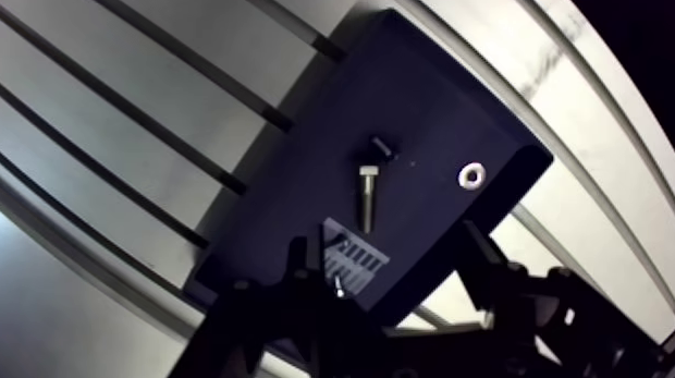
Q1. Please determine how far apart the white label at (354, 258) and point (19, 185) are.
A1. My estimate is 25.9 cm.

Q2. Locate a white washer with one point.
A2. (469, 174)

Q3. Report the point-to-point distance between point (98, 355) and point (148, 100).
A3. About 23.1 cm, straight-line.

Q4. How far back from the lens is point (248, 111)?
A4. It's about 23.6 cm away.

